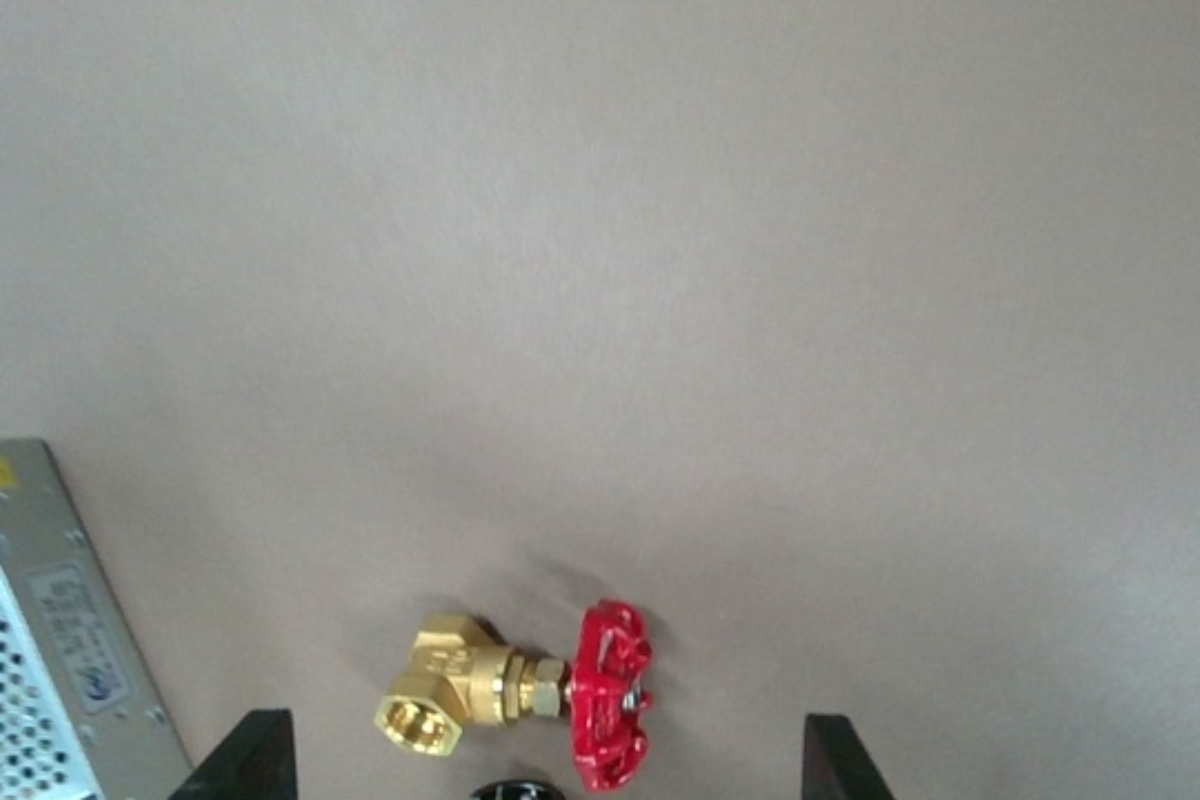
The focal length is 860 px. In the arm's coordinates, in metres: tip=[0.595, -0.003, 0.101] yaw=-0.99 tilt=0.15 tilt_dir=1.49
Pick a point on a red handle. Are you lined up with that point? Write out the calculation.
Red handle: at (612, 656)
Spot straight below the gripper: (590, 674)
Gap right in the picture ≈ 0.005 m
Gap up in the picture ≈ 0.002 m
Picture right, in the arm's axes = (cos(yaw), sin(yaw)) = (cos(-0.99), sin(-0.99)) = (0.549, -0.836)
Picture up, in the arm's axes = (-sin(yaw), cos(yaw)) = (0.836, 0.549)
Move = gap right · picture right + gap up · picture up = 0.005 · (0.549, -0.836) + 0.002 · (0.836, 0.549) = (0.004, -0.003) m
Target = tip + move = (0.595, -0.003) + (0.004, -0.003) = (0.599, -0.006) m
Length of the move = √(0.004² + (-0.003)²) = 0.005 m
Lined up (within 0.02 m)? 0.005 < 0.02, so yes
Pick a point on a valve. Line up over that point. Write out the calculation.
Valve: at (465, 678)
Spot straight below the gripper: (590, 674)
Gap right in the picture ≈ -0.038 m
Gap up in the picture ≈ -0.006 m
Picture right, in the arm's axes = (cos(yaw), sin(yaw)) = (cos(-0.99), sin(-0.99)) = (0.549, -0.836)
Picture up, in the arm's axes = (-sin(yaw), cos(yaw)) = (0.836, 0.549)
Move = gap right · picture right + gap up · picture up = -0.038 · (0.549, -0.836) + (-0.006) · (0.836, 0.549) = (-0.026, 0.028) m
Target = tip + move = (0.595, -0.003) + (-0.026, 0.028) = (0.569, 0.025) m
Length of the move = √((-0.026)² + 0.028²) = 0.038 m
Lined up already (within 0.02 m)? 0.038 ≥ 0.02, so no
